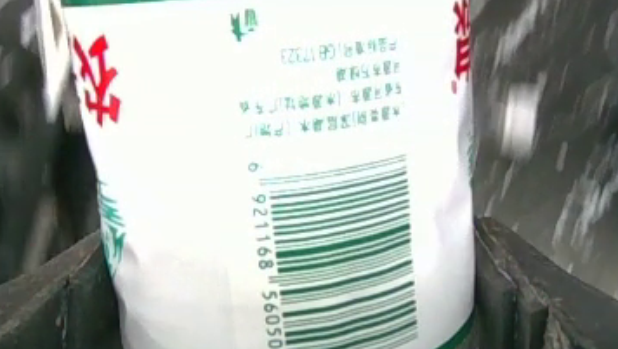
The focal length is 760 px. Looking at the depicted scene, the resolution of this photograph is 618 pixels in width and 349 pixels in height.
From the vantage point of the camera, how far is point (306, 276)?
0.103m

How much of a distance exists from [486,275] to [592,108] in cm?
38.6

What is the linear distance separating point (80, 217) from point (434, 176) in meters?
0.202

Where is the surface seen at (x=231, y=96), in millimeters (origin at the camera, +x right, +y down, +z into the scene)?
(-10, -10, 96)

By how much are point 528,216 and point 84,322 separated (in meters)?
0.388

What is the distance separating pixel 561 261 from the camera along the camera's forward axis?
17.64 inches

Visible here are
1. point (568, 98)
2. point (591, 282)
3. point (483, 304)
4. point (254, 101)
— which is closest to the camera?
point (254, 101)

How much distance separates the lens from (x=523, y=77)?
0.487m

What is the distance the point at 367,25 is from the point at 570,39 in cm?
43.0

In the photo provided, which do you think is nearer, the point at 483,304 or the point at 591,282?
the point at 483,304

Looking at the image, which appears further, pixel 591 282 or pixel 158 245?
pixel 591 282

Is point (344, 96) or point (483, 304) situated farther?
point (483, 304)

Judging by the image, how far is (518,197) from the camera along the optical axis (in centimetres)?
46.5

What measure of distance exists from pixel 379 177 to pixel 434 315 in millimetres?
24

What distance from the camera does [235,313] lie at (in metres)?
0.104

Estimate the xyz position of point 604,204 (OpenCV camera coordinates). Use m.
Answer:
(0.181, 0.018, 0.452)

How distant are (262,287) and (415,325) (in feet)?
0.078

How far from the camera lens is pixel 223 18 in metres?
0.093

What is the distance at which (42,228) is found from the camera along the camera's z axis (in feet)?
0.919

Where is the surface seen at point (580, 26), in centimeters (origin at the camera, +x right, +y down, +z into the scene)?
(18.1, -9.8, 48.7)

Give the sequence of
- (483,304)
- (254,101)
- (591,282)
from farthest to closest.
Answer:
(591,282)
(483,304)
(254,101)

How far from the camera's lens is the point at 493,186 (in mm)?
470

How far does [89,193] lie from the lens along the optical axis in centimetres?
28.1
